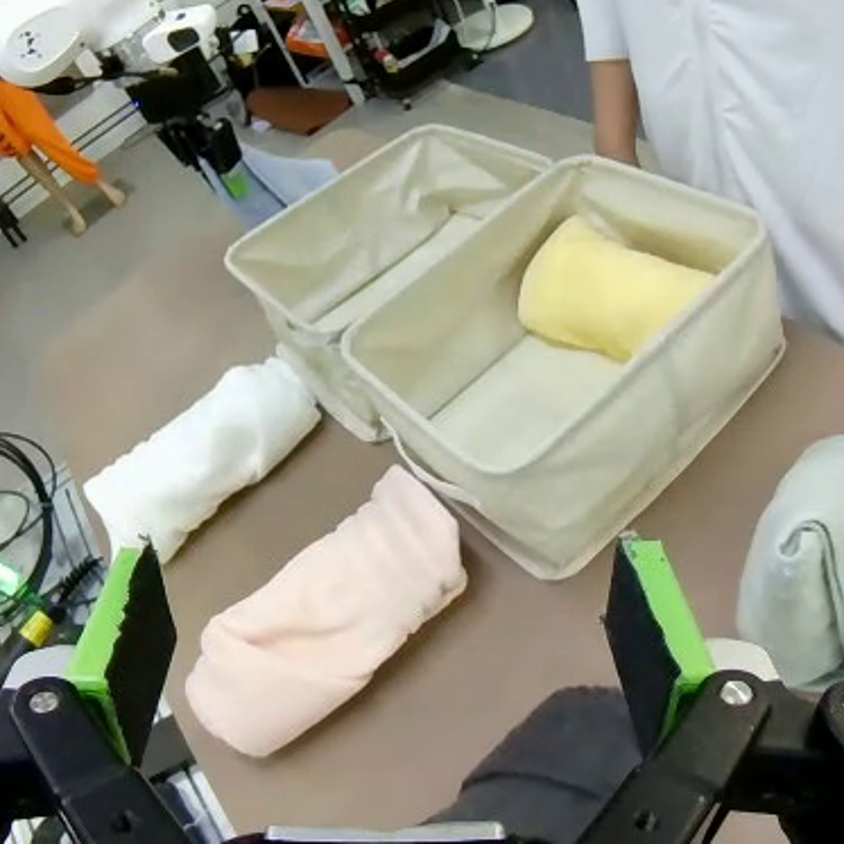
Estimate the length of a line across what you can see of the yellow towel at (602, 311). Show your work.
True size ≈ 9.1 cm
Edge pixels: (587, 349), (629, 249)
Apparent size = sqrt((629 - 587)^2 + (349 - 249)^2) = 108 px
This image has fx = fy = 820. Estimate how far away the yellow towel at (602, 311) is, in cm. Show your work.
Depth = focal length * true size / apparent size = 820 * 9.1 / 108 = 69.1 cm
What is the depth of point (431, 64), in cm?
333.5
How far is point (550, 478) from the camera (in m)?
0.495
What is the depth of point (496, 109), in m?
2.937
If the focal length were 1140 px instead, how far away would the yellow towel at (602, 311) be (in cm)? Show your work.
Depth = focal length * true size / apparent size = 1140 * 9.1 / 108 = 96.1 cm
